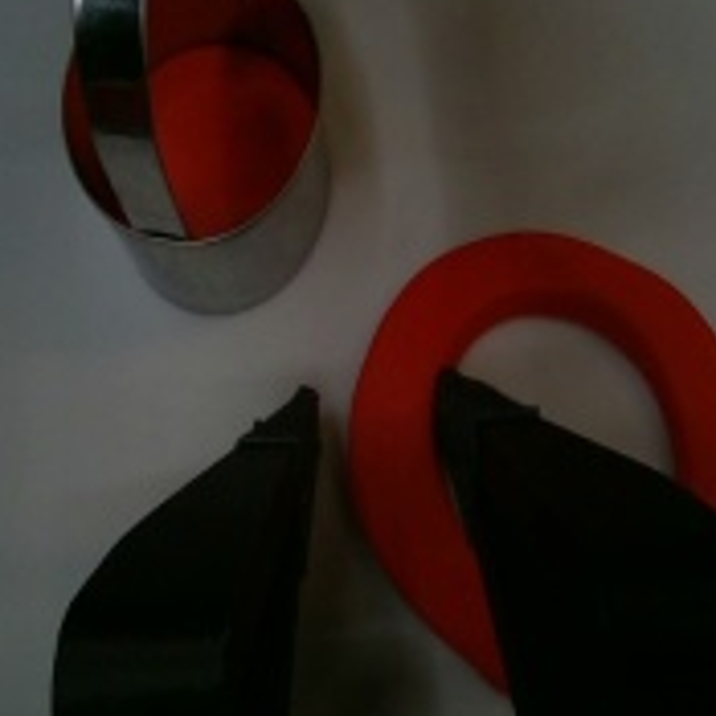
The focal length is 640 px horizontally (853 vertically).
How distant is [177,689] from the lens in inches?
2.80

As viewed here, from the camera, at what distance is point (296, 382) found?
0.162 meters

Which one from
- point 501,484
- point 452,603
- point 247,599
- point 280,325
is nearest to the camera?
point 247,599

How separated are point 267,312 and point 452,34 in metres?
0.081

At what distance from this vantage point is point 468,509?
5.17 inches

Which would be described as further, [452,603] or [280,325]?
[280,325]

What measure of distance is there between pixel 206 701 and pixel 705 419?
0.122m

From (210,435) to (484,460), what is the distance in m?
0.074

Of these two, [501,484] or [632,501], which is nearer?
[632,501]

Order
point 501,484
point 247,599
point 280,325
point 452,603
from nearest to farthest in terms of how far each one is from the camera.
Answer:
1. point 247,599
2. point 501,484
3. point 452,603
4. point 280,325

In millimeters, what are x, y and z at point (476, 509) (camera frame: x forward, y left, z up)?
(126, -23, -22)

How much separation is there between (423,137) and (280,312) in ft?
0.177

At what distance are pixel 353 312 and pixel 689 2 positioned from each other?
0.123 meters

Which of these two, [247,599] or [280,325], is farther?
[280,325]

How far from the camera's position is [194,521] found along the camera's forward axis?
0.299 ft

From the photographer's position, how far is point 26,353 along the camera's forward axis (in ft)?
0.555

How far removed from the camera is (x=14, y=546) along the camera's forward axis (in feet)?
0.524

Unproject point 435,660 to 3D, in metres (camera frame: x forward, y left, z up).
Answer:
(0.147, -0.018, -0.051)

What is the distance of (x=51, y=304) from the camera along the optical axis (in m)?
0.172

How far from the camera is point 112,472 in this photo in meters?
0.161

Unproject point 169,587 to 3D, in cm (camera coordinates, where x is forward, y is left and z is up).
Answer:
(7.8, 2.2, -2.0)

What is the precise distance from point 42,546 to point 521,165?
0.469 ft

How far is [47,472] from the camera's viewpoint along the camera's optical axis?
16.3cm
